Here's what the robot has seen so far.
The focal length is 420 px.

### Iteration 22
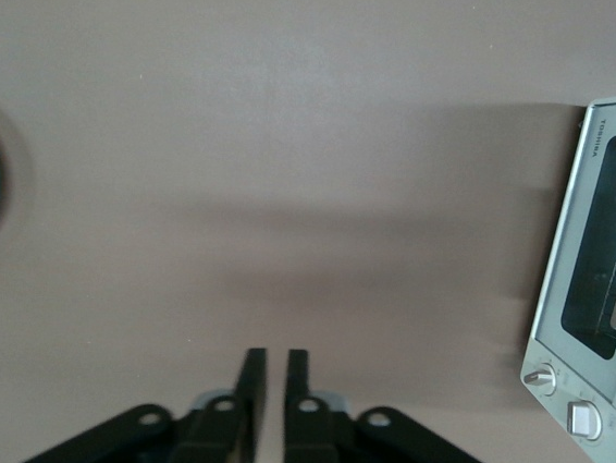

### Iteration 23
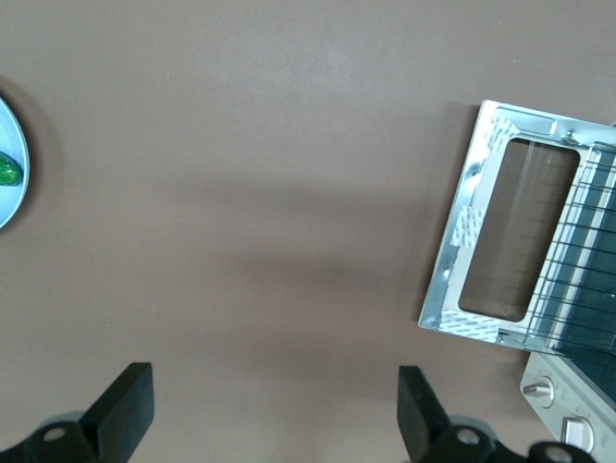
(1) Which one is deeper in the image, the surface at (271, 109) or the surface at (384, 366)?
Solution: When the surface at (384, 366) and the surface at (271, 109) are compared by camera distance, the farther is the surface at (384, 366).
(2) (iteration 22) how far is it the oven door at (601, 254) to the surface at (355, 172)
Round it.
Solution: The direct distance between the oven door at (601, 254) and the surface at (355, 172) works out to 12 inches.
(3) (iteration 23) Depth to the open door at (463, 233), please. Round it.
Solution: The open door at (463, 233) appears at a camera distance of 20 inches.
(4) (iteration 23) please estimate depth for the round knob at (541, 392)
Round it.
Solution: The depth of the round knob at (541, 392) is 20 inches.
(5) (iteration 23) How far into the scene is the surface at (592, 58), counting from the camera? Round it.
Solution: The photo places the surface at (592, 58) at a depth of 19 inches.
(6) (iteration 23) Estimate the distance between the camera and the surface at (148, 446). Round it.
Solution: The photo places the surface at (148, 446) at a depth of 25 inches.
